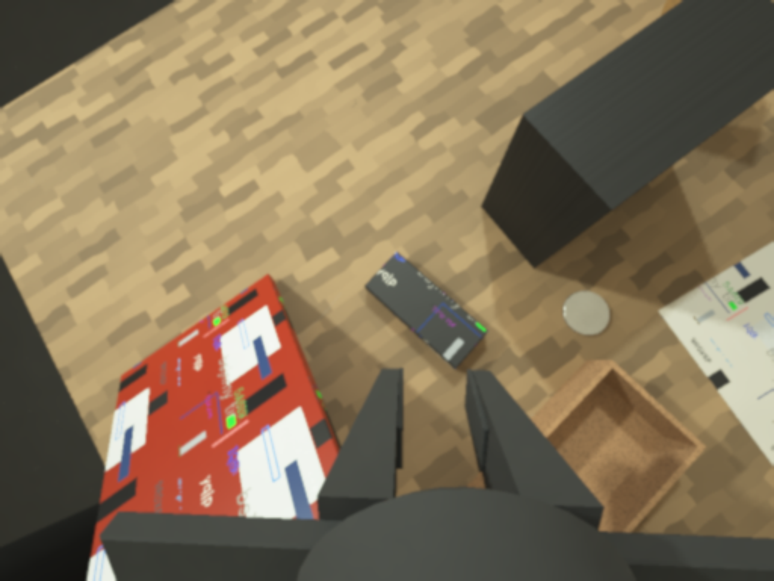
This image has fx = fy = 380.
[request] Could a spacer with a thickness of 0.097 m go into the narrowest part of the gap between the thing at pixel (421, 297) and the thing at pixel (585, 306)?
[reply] no
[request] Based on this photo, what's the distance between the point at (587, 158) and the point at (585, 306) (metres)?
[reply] 0.102
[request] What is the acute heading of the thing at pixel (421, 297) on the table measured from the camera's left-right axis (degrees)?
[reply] 43
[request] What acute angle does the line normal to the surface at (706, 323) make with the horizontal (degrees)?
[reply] 90
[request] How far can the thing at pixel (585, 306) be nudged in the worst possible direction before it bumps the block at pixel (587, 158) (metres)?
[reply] 0.024
